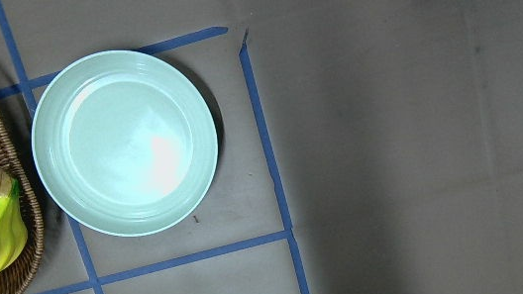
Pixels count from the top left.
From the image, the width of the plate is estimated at 19.3 cm.
